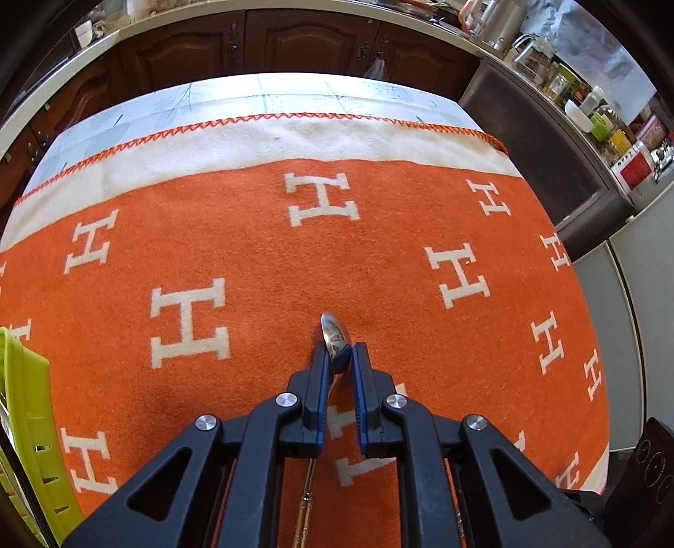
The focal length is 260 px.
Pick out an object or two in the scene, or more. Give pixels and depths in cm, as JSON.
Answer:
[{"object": "orange blanket", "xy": [253, 253], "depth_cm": 14.1}, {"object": "spoon", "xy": [335, 335], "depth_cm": 12.4}]

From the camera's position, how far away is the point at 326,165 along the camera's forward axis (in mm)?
180

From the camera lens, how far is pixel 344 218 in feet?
0.535

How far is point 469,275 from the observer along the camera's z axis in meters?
0.168

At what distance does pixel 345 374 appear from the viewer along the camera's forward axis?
4.94 inches

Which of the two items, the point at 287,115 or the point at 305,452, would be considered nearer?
the point at 305,452

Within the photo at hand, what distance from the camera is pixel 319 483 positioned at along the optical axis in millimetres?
101

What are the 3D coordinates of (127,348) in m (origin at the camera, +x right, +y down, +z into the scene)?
(-0.113, 0.033, 0.104)

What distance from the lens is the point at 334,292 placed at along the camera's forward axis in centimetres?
14.2

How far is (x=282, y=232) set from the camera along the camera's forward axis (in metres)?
0.150

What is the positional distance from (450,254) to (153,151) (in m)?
0.255

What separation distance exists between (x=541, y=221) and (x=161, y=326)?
1.213ft

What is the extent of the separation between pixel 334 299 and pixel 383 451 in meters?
0.087

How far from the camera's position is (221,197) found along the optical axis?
0.152 meters

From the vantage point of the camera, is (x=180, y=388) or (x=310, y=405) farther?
(x=180, y=388)

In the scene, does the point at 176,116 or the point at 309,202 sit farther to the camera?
the point at 176,116

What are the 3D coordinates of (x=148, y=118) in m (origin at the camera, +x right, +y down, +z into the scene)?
(-0.203, -0.183, 0.181)

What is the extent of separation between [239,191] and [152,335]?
10.5 centimetres
